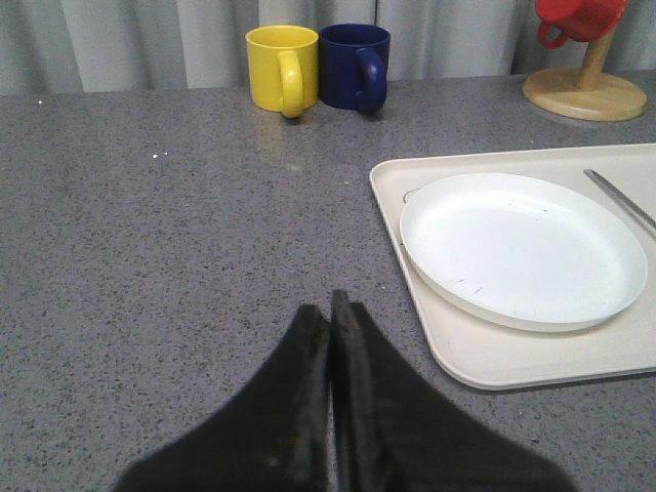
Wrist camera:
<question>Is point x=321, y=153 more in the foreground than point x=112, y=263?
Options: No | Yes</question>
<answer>No</answer>
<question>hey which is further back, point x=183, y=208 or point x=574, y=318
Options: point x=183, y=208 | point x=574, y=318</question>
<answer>point x=183, y=208</answer>
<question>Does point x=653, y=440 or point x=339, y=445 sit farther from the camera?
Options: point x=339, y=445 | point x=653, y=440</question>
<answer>point x=653, y=440</answer>
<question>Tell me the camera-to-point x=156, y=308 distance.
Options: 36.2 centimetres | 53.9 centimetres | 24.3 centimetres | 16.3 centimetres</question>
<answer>36.2 centimetres</answer>
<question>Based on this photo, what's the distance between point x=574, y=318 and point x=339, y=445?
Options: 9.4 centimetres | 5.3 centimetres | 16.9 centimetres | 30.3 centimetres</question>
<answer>30.3 centimetres</answer>
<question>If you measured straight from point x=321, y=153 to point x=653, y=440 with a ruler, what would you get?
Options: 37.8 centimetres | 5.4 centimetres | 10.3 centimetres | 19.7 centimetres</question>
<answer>37.8 centimetres</answer>
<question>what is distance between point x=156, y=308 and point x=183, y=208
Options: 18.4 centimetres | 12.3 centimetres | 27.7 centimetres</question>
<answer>12.3 centimetres</answer>
